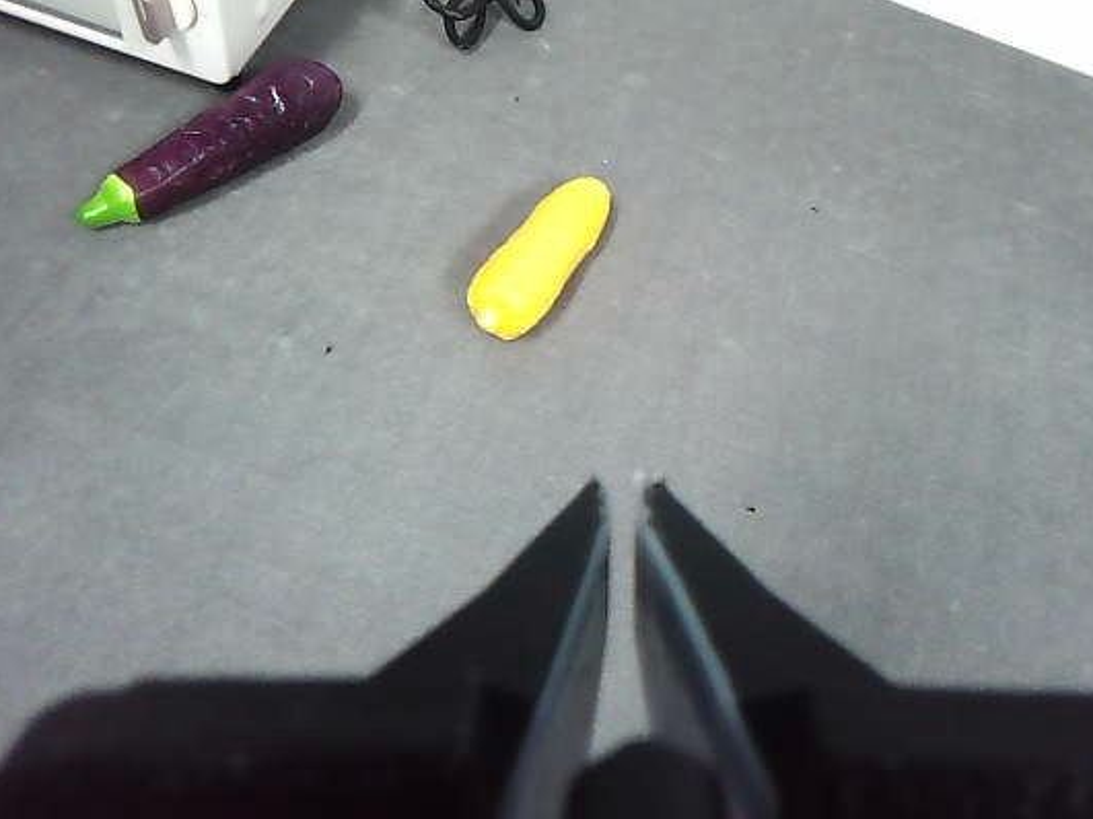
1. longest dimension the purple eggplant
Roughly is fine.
17 centimetres
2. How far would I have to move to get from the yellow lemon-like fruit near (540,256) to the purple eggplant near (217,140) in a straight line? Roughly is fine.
19 centimetres
